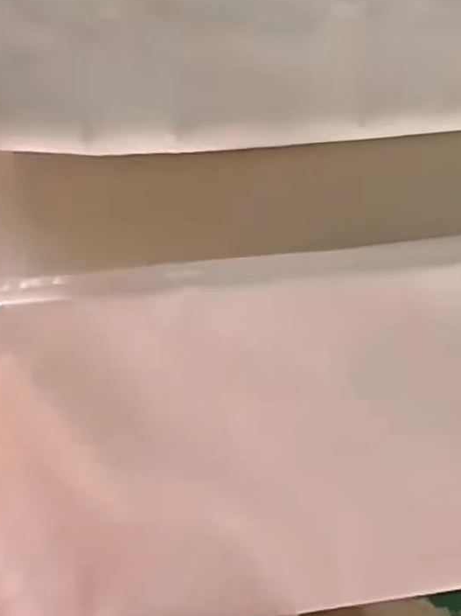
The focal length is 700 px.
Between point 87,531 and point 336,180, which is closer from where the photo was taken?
point 87,531

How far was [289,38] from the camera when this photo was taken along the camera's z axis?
1.974ft

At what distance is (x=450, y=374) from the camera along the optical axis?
59.1cm

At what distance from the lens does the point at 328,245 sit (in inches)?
27.39

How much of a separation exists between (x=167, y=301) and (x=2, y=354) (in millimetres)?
132

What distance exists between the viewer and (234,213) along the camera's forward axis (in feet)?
2.197

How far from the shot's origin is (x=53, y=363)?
551 mm

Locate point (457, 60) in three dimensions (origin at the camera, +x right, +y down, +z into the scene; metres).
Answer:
(0.201, -0.219, 0.617)

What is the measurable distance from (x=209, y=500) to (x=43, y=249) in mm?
269

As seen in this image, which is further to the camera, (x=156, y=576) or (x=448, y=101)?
(x=448, y=101)

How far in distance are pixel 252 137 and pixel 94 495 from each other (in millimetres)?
323

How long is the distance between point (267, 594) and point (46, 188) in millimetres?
391

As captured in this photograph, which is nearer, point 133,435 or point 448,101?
point 133,435

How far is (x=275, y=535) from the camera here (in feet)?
1.837

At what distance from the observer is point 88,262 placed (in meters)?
0.662

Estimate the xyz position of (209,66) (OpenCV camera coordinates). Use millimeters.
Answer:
(-17, -201, 583)

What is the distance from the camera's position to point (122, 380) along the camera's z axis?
56.2 cm

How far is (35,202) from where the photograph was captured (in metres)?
0.626

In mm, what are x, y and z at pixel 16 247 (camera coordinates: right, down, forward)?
(-192, -54, 631)

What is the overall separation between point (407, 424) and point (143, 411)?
219 millimetres

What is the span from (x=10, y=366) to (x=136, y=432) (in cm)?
11.2
